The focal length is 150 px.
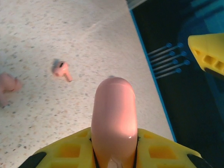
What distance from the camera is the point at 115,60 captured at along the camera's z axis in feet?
1.194

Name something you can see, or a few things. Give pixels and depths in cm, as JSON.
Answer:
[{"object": "smooth pink case", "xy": [114, 121], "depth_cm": 6.2}, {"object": "tiny pink earbud", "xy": [61, 69], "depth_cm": 19.9}]

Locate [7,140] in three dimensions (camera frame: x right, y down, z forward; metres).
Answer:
(-0.094, 0.050, 0.135)

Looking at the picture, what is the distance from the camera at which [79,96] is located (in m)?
0.227

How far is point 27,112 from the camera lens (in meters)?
0.156

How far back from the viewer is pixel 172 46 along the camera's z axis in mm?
599

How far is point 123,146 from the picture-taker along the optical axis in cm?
6.1

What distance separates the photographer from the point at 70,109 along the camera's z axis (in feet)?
0.671

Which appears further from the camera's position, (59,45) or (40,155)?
(59,45)

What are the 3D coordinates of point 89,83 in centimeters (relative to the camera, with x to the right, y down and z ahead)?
(-3.9, -0.1, 25.4)

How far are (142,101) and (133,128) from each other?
0.361 m

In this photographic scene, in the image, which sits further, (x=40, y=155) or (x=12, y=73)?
(x=12, y=73)

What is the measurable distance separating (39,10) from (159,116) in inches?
17.13

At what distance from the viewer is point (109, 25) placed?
40.2 centimetres

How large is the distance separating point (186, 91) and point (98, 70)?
426 mm

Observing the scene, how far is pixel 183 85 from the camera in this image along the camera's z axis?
579 millimetres

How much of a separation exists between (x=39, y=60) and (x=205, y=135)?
1.975 ft

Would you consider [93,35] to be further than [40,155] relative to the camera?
Yes
